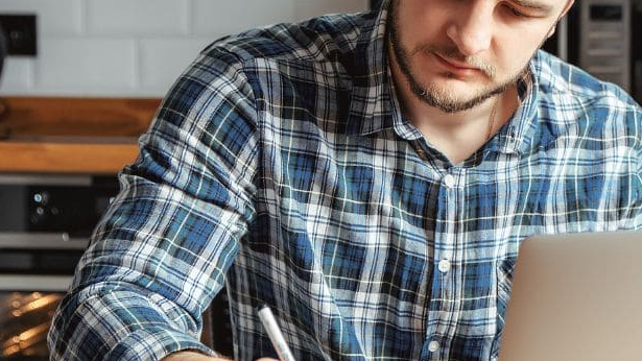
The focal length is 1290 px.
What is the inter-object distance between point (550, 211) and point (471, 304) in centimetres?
16

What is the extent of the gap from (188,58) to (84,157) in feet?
2.05

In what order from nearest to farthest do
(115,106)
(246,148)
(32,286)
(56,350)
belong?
(56,350)
(246,148)
(32,286)
(115,106)

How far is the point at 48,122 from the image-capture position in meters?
3.04

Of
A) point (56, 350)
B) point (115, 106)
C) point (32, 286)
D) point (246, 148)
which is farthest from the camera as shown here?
point (115, 106)

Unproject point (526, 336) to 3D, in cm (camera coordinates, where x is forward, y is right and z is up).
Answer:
(89, 14, -11)

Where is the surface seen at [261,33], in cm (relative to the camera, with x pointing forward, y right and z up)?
(159, -7, 18)

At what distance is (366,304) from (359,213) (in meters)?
0.11

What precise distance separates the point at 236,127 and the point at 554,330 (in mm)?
658

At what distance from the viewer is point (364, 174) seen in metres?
1.51

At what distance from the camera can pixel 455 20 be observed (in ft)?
4.47

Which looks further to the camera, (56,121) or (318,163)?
(56,121)

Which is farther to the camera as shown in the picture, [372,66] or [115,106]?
[115,106]

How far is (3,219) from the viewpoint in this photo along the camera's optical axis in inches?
97.7

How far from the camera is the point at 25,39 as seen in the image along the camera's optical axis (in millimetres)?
3030

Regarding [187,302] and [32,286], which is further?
[32,286]

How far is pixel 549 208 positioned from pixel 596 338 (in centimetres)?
66

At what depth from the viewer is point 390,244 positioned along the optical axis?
1501mm

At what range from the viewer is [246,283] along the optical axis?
1.56 m

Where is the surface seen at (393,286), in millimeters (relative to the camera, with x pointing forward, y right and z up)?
(1499, 84, -123)

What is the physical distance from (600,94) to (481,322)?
359 mm

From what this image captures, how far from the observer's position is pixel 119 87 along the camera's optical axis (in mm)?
3029

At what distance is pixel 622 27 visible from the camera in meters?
2.60
